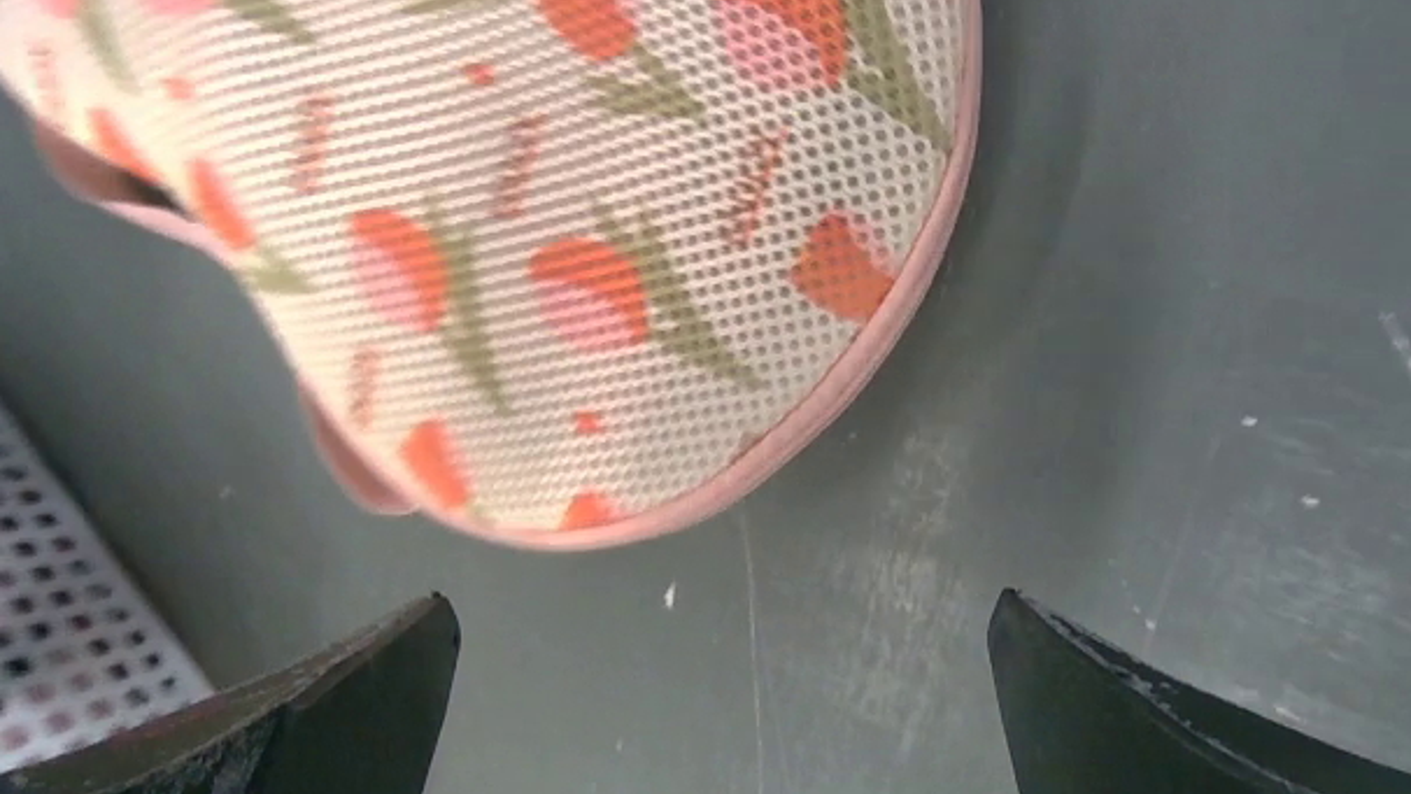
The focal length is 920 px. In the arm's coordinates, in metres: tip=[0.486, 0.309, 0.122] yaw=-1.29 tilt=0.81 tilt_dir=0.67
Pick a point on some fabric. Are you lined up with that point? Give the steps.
Fabric: at (566, 203)
Spot straight below the gripper: (855, 526)
Gap right in the picture ≈ -0.050 m
Gap up in the picture ≈ 0.073 m
Picture right, in the arm's axes = (cos(yaw), sin(yaw)) = (cos(-1.29), sin(-1.29)) = (0.277, -0.961)
Picture up, in the arm's axes = (-sin(yaw), cos(yaw)) = (0.961, 0.277)
Move = gap right · picture right + gap up · picture up = -0.050 · (0.277, -0.961) + 0.073 · (0.961, 0.277) = (0.056, 0.068) m
Target = tip + move = (0.486, 0.309) + (0.056, 0.068) = (0.542, 0.377) m
Distance to move = √(0.056² + 0.068²) = 0.088 m
Lined up (within 0.02 m)? 0.088 ≥ 0.02, so no
